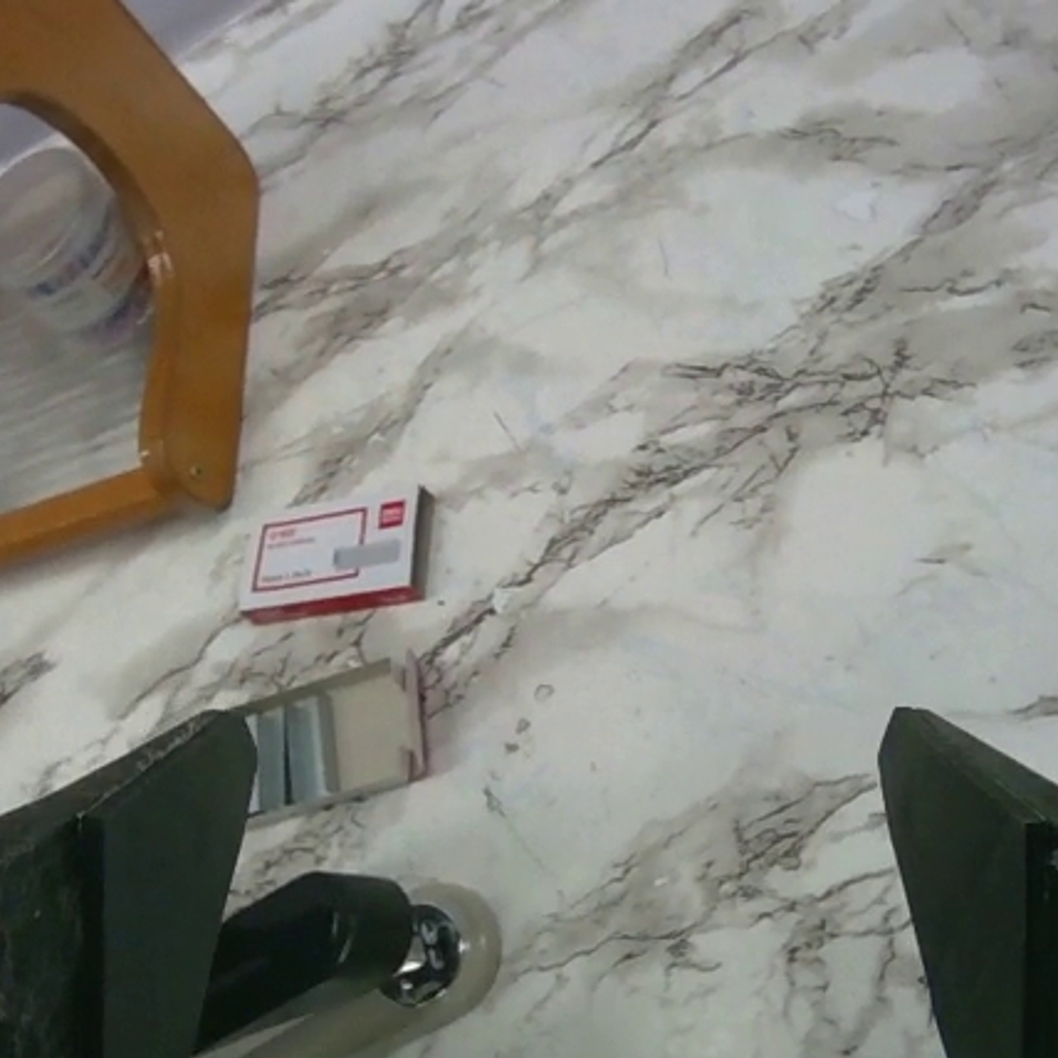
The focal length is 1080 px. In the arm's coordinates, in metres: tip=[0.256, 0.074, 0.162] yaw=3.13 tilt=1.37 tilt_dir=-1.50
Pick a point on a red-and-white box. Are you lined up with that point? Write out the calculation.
Red-and-white box: at (334, 557)
Where the gripper would land if it went straight down: (809, 924)
Gap right in the image ≈ -0.147 m
Gap up in the image ≈ 0.129 m
Image right, in the arm's axes = (cos(yaw), sin(yaw)) = (cos(3.13), sin(3.13)) = (-1.000, 0.012)
Image up, in the arm's axes = (-sin(yaw), cos(yaw)) = (-0.012, -1.000)
Move = gap right · image right + gap up · image up = -0.147 · (-1.000, 0.012) + 0.129 · (-0.012, -1.000) = (0.145, -0.131) m
Target = tip + move = (0.256, 0.074) + (0.145, -0.131) = (0.401, -0.057) m
Length of the move = √(0.145² + (-0.131)²) = 0.195 m
Lined up (within 0.02 m)? 0.195 ≥ 0.02, so no
